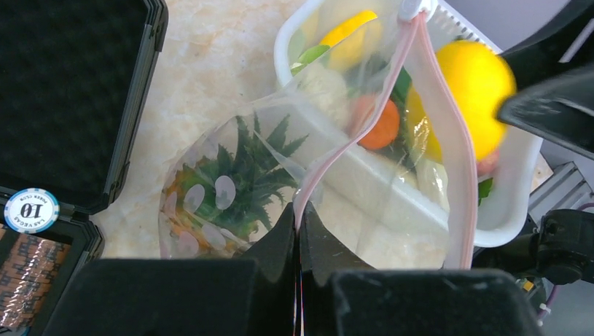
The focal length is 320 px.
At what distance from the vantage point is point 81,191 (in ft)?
0.99

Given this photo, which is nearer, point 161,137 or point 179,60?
point 161,137

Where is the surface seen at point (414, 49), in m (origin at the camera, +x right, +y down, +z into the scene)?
(0.055, -0.055, 0.146)

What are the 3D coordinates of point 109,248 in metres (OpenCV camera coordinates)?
(-0.202, 0.087, 0.338)

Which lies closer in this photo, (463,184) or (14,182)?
(463,184)

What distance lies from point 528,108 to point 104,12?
1.054 feet

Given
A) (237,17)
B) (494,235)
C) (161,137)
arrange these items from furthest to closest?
(237,17)
(161,137)
(494,235)

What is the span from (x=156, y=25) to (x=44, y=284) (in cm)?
23.7

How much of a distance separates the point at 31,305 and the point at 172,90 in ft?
0.89

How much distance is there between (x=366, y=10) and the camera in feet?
1.48

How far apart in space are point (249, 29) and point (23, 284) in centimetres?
41.6

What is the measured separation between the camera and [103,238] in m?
0.32

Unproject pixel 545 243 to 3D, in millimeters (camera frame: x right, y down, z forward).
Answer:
(330, 100, 409)

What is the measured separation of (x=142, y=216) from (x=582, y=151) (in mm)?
400

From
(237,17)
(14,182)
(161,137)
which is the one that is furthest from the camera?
(237,17)

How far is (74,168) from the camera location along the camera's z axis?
29.8cm

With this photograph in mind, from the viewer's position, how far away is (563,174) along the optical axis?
2.072ft

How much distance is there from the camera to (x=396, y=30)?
0.485ft

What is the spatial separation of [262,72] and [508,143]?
371 millimetres

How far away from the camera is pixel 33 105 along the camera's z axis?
27.8 centimetres

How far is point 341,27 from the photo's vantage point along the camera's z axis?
45.2cm

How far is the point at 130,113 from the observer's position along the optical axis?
272mm

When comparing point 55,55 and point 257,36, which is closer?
point 55,55
